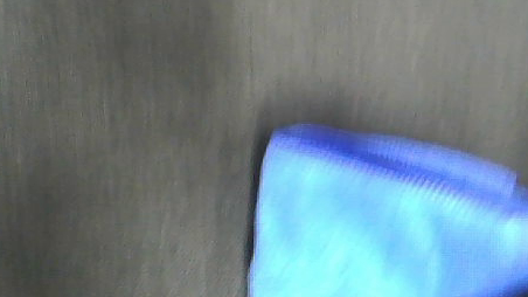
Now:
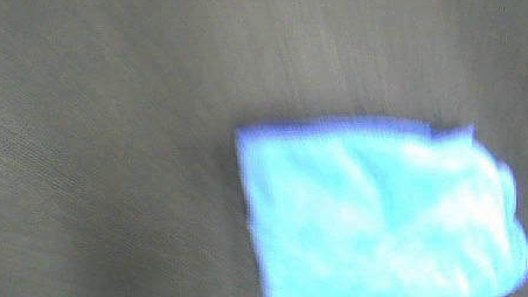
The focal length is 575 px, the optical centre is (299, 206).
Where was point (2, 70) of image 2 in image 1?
out of view
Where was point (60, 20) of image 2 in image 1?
out of view
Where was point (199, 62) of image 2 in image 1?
[229, 3]
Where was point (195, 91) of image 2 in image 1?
[213, 48]
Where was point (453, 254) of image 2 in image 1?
out of view
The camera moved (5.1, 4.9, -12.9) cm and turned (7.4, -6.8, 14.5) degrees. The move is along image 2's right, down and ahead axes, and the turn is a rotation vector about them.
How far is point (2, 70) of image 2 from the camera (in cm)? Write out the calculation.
Same point in image 1: out of view, so can't triangulate
Depth by eye ~ 35.9 cm
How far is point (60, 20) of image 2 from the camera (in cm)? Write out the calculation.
Same point in image 1: out of view, so can't triangulate
Depth by eye ~ 36.9 cm
